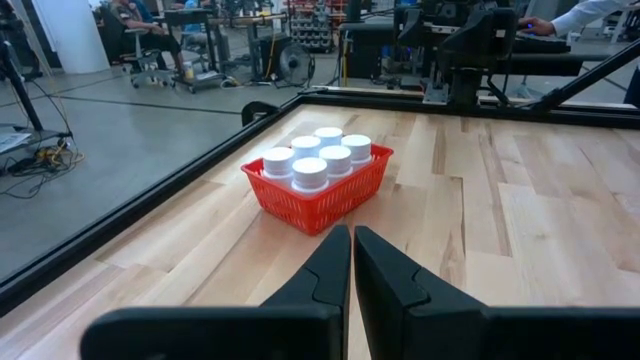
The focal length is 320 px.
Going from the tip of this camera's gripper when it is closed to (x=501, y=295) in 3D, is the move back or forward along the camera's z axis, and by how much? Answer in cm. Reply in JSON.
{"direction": "forward", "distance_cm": 17.9}

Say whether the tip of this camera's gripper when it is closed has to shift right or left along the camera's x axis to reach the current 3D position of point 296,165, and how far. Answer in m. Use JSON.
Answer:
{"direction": "left", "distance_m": 0.037}

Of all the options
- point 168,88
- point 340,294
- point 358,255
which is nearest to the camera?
point 340,294

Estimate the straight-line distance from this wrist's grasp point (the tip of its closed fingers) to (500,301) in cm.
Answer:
24.2

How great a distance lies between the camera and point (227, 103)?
2.934 metres

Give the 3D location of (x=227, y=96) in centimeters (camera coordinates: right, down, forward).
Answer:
(-90.9, -82.8, 308.3)

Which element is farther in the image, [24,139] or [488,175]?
[24,139]

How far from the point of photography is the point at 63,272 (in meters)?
0.301

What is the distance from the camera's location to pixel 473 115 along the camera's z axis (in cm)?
67.5

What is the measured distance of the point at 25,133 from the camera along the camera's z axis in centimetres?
234.1

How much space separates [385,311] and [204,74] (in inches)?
155.54

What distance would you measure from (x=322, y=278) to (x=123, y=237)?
0.361 metres

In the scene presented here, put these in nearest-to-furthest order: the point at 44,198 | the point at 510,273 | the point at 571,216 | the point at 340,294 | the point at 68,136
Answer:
the point at 340,294
the point at 510,273
the point at 571,216
the point at 44,198
the point at 68,136

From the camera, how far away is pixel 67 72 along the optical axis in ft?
13.008

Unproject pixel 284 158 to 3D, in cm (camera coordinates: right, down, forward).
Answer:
(-4.1, -2.7, 35.1)

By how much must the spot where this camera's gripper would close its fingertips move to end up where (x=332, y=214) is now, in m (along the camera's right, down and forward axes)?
(0.001, 0.016, 0.255)

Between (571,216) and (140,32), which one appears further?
(140,32)

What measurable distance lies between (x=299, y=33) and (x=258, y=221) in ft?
11.863

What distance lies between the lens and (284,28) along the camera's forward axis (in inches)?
140.17

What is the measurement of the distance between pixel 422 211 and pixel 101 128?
9.812 feet

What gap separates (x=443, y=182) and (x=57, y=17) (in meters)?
4.886

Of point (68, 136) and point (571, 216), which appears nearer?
point (571, 216)

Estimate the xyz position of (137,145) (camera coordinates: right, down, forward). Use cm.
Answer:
(-134.8, -27.5, 234.0)

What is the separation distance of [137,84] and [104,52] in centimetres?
98.0

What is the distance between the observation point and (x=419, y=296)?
61mm

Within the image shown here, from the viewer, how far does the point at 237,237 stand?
1.162ft

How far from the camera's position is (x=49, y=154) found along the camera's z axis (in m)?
2.248
